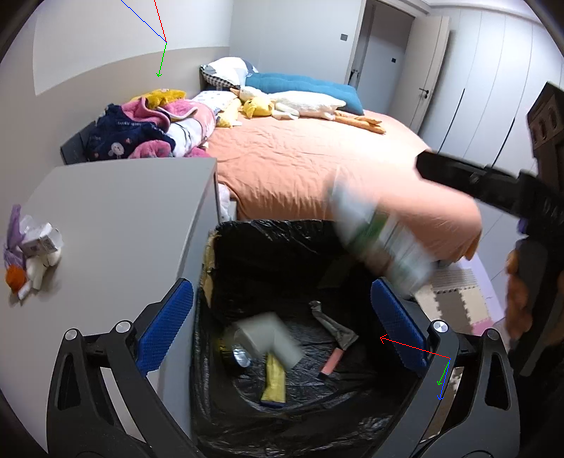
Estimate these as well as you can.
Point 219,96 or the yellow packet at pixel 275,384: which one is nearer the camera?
yellow packet at pixel 275,384
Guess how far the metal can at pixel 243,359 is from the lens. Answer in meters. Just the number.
0.368
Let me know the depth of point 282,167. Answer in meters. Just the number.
0.897
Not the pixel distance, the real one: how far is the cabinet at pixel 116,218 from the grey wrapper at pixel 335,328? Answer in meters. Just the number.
0.479
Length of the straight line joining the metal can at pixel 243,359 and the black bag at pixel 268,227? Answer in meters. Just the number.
0.270
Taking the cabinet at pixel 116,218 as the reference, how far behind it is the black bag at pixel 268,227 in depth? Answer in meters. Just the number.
0.166
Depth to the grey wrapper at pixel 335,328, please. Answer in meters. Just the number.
0.451
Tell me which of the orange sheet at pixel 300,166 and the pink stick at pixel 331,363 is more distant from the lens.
orange sheet
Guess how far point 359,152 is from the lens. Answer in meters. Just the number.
1.107
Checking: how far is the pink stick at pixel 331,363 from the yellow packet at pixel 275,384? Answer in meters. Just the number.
0.129
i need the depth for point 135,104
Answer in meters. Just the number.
0.467
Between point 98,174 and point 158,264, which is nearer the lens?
point 158,264
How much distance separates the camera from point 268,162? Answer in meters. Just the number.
0.906
